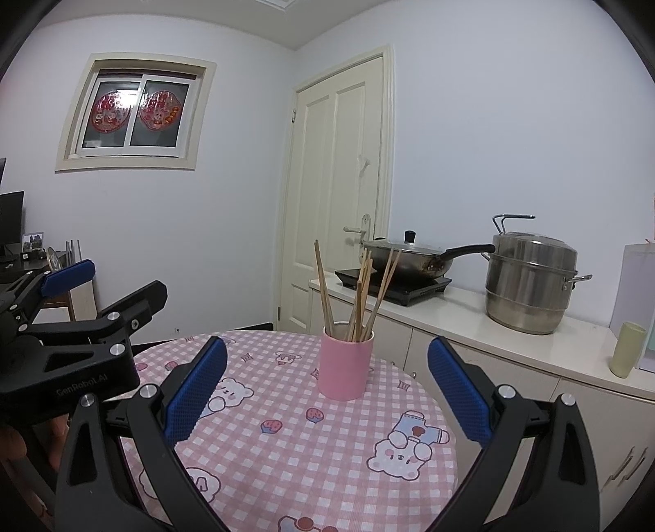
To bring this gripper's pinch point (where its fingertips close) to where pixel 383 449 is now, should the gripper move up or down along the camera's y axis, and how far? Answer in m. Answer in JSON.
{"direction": "down", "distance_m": 0.196}

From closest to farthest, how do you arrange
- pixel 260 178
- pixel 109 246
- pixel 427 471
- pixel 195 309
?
pixel 427 471 < pixel 109 246 < pixel 195 309 < pixel 260 178

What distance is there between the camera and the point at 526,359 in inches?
13.97

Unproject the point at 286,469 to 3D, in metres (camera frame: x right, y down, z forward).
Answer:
(-0.046, 0.231, 0.218)

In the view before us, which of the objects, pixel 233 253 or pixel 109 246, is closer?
pixel 109 246

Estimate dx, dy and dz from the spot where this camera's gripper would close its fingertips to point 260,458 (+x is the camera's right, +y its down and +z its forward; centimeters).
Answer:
(-7.9, 19.1, 9.9)

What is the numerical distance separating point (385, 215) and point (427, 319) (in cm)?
71.8

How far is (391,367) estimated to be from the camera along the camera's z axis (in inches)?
18.19

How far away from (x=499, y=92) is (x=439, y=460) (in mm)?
1202

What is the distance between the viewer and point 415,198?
1053 mm

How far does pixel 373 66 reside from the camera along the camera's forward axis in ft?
3.674

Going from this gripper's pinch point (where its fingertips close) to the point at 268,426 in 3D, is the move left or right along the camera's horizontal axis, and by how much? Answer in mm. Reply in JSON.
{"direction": "left", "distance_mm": 80}

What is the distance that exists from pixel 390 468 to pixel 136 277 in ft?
5.522

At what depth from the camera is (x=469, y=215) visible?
0.873 metres

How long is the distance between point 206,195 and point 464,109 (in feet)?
5.154

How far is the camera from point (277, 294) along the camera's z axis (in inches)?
76.85

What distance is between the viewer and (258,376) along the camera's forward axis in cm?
40.2

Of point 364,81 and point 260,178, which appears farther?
point 260,178

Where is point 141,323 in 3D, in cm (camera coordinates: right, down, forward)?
(-9.7, 3.0, 10.5)

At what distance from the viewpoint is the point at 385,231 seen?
1183mm

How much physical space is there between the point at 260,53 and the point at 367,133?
1.280 m

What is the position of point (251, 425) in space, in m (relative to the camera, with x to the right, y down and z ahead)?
(-0.101, 0.216, 0.284)

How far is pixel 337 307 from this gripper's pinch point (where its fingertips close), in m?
0.625

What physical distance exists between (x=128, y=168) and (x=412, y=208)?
1.654 meters

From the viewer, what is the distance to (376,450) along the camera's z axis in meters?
0.253

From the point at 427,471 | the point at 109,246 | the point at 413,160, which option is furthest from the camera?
the point at 109,246
